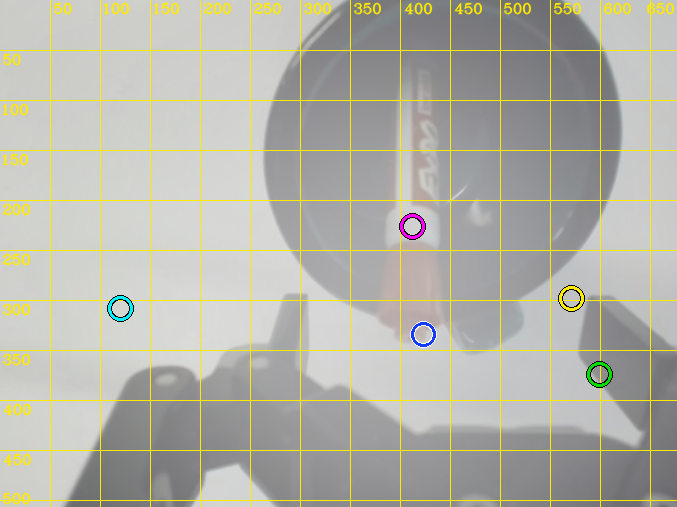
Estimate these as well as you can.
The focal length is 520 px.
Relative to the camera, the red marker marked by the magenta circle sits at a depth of 6 in.
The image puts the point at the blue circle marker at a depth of 6 in.
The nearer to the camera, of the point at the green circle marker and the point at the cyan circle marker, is the point at the green circle marker.
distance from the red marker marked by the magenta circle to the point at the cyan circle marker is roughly 6 in
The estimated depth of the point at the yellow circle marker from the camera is 11 in.
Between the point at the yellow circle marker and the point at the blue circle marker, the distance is 6 in.
